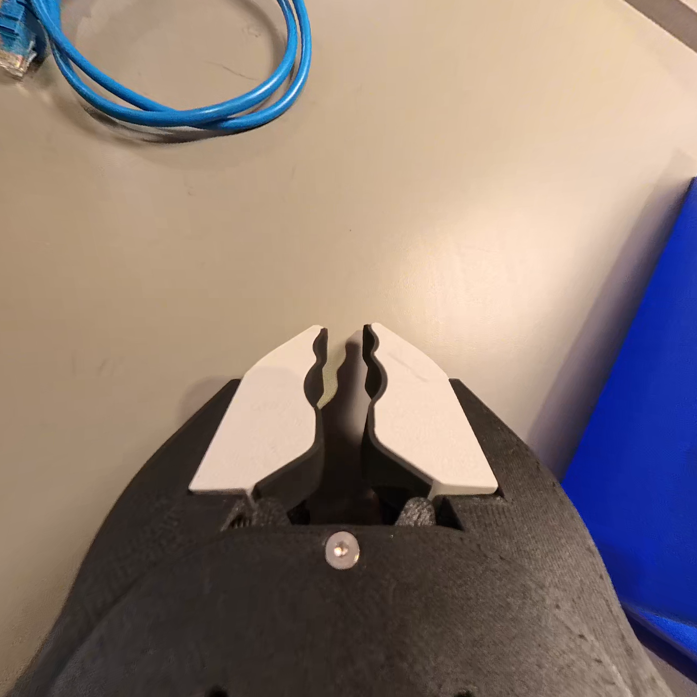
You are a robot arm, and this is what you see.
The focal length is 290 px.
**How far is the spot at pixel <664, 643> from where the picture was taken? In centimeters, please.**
About 13.8 centimeters from the camera.

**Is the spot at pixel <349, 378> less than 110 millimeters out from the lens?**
no

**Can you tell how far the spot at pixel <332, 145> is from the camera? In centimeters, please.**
About 17.5 centimeters.

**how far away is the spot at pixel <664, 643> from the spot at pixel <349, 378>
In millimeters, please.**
About 193 millimeters apart.

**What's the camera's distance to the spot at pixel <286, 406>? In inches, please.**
I'd say 3.3 inches.

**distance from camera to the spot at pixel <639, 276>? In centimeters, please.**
It's roughly 18.5 centimeters from the lens.

